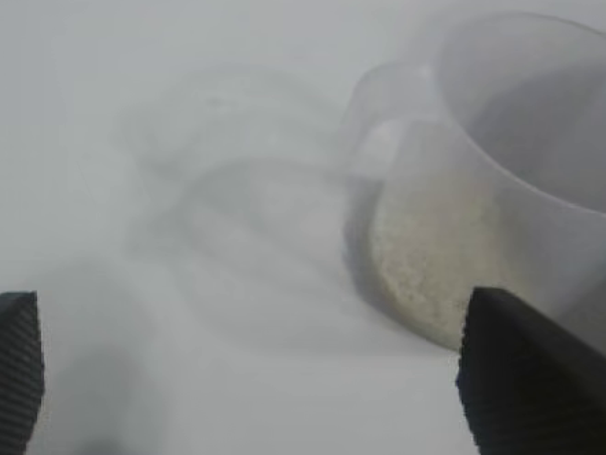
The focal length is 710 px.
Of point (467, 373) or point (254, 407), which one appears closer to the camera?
point (467, 373)

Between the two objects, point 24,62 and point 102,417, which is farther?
point 24,62

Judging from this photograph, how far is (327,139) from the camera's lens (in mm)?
269

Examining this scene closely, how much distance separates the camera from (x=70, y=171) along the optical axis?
9.28 inches

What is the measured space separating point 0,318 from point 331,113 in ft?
0.63

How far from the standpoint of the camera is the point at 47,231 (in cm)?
22.0

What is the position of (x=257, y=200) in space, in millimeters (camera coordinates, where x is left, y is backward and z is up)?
(16, -244, 9)

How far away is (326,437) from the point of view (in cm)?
20.0

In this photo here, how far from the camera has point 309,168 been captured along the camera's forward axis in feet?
0.84

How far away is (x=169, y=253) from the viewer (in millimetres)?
224

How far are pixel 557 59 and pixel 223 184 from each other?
11.8cm

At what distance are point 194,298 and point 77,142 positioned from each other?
2.92 inches

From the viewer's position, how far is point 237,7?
0.31 m

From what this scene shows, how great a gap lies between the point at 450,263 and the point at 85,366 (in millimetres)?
109

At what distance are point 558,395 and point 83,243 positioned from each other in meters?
0.16

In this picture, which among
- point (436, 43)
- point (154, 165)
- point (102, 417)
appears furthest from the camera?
point (436, 43)

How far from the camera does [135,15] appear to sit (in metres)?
0.29

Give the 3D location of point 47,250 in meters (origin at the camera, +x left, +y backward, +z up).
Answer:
(0.079, -0.216, -0.007)

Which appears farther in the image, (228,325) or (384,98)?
(384,98)

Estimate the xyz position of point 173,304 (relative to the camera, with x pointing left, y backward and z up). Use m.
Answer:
(0.039, -0.214, -0.023)

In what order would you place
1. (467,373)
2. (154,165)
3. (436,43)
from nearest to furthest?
(467,373), (154,165), (436,43)

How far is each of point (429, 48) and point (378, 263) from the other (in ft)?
0.42

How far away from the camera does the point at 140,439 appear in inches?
7.44
